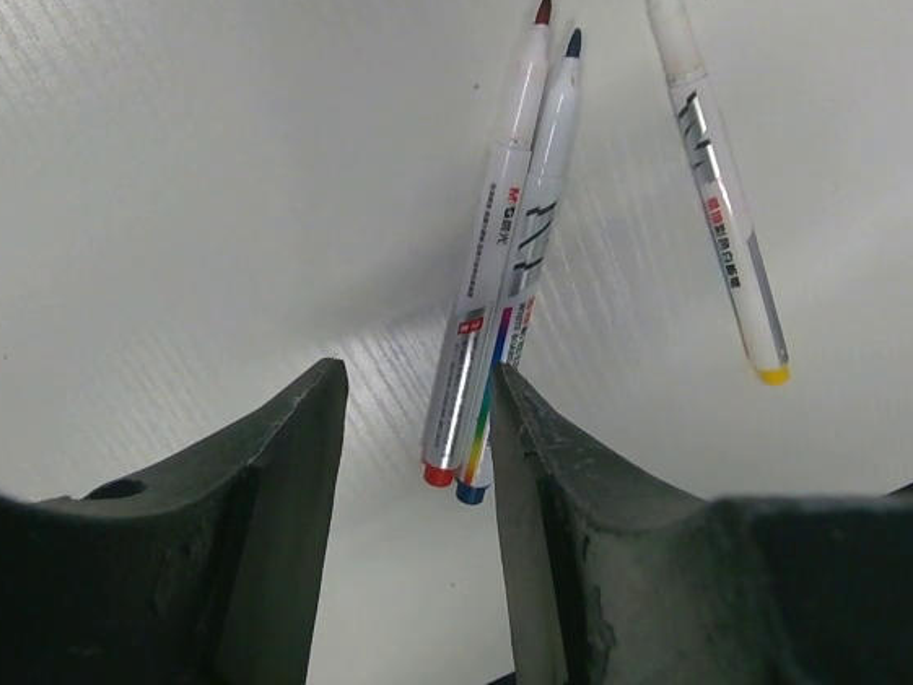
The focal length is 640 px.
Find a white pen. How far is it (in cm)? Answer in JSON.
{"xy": [698, 119], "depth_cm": 16.7}
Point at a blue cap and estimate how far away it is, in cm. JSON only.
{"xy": [471, 497], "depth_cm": 19.5}
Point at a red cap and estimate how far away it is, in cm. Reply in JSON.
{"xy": [438, 477], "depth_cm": 18.9}
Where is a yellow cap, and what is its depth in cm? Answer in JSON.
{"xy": [772, 376], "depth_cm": 20.0}
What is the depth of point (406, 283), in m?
0.173
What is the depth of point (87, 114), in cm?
14.4
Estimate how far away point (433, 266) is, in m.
0.172
